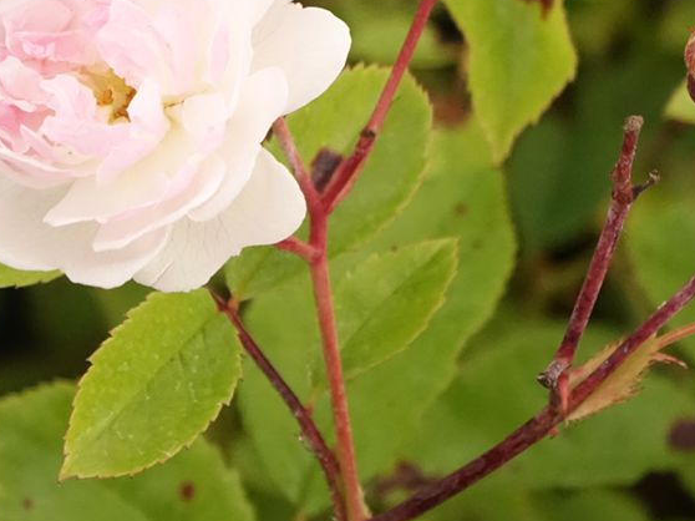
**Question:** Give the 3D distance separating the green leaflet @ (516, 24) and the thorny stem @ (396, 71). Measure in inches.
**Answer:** 1.8

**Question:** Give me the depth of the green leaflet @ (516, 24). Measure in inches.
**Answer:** 11.5

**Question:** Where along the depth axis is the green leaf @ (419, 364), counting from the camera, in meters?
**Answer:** 0.292

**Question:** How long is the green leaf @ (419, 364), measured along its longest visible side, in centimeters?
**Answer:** 5.6

